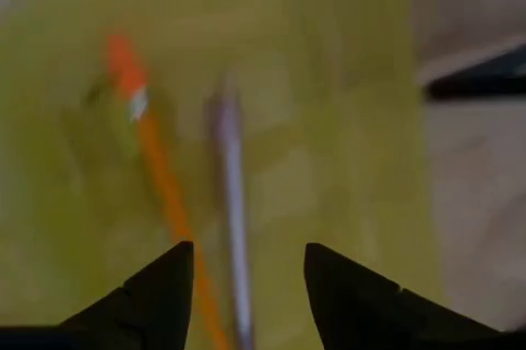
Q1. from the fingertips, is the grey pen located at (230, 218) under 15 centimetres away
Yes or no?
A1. yes

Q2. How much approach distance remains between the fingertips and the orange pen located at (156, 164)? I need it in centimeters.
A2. around 5.5 centimetres

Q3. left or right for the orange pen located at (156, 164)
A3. left

